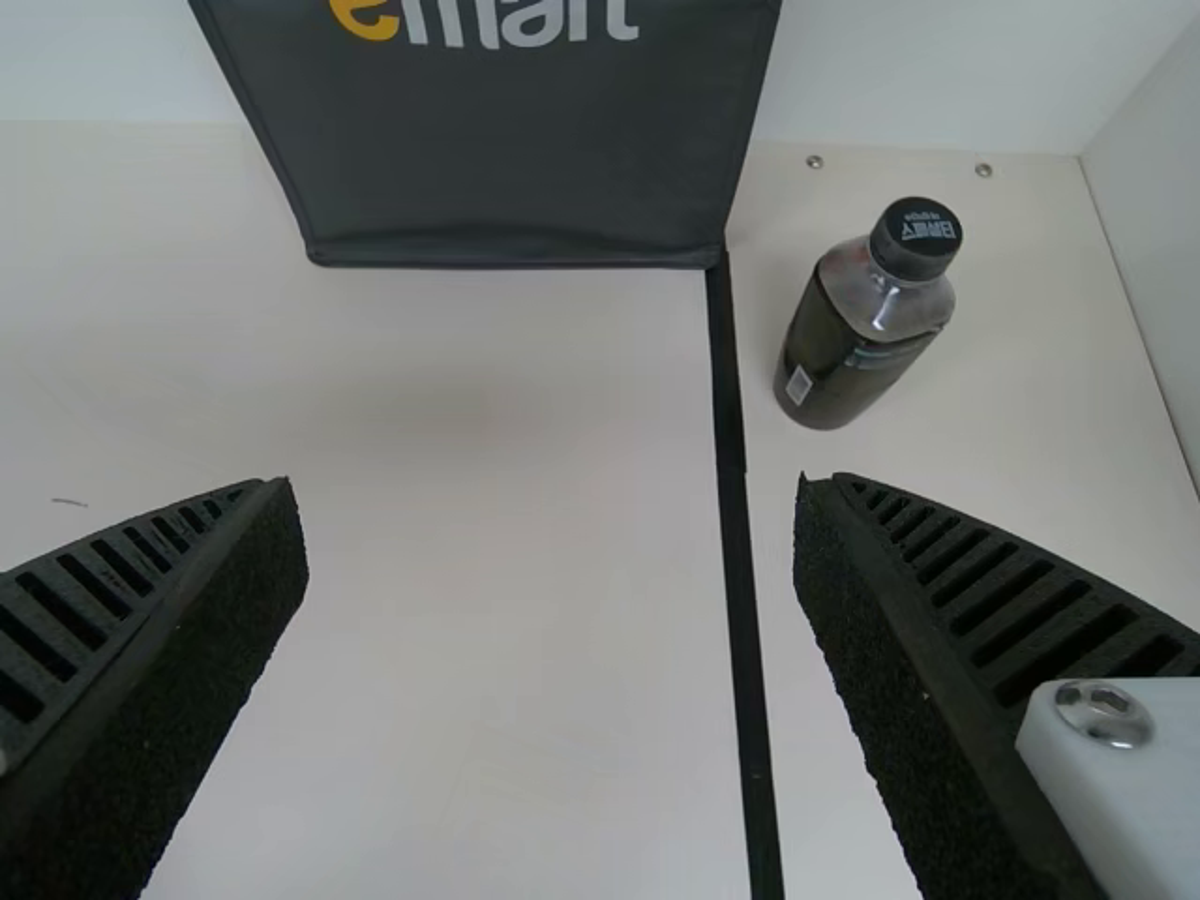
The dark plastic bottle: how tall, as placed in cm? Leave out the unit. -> 17
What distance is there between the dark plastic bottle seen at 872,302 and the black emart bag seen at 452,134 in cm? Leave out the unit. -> 25
